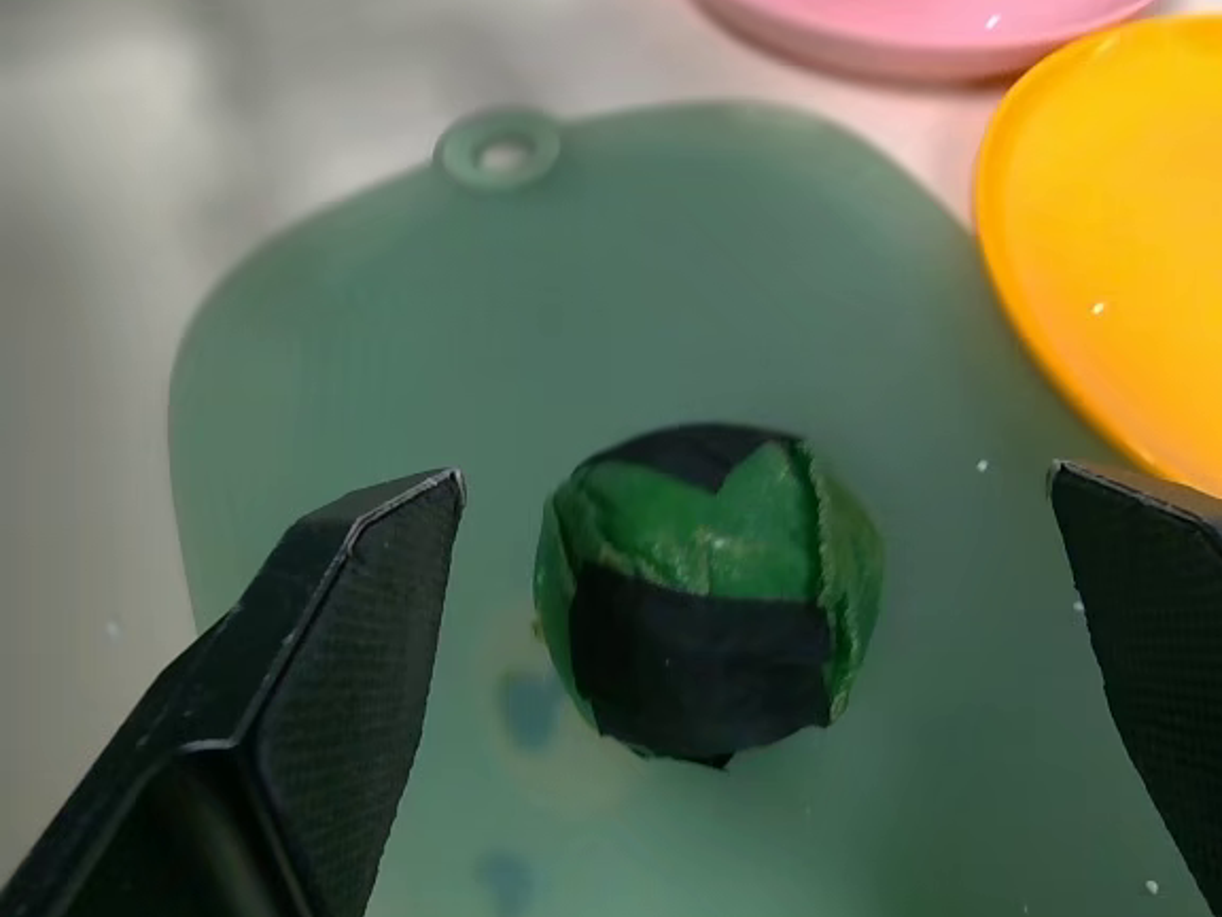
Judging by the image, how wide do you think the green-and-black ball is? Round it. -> 6 centimetres.
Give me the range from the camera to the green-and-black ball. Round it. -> 13 centimetres.
